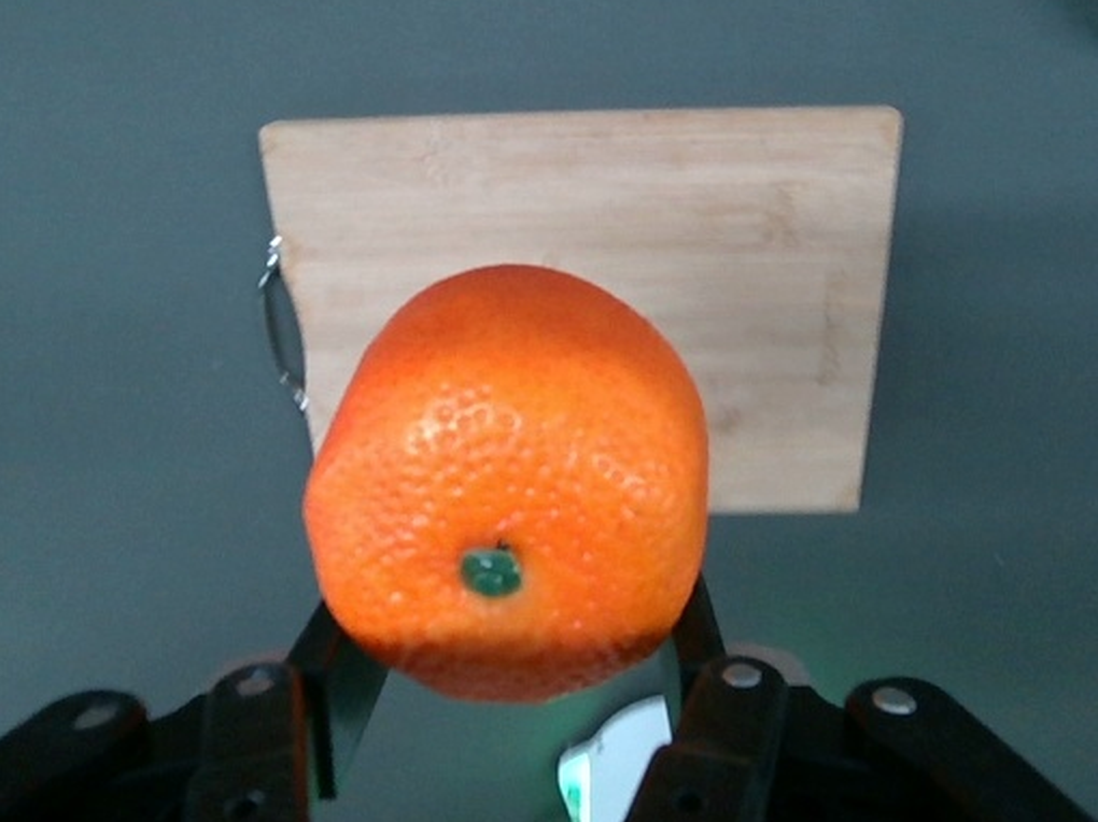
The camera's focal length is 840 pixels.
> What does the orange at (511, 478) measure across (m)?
roughly 0.062 metres
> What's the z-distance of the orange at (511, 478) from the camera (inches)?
It's 4.6 inches away.
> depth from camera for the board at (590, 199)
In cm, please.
It's about 43.9 centimetres away.
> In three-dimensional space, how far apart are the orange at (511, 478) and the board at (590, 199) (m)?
About 0.334 metres.
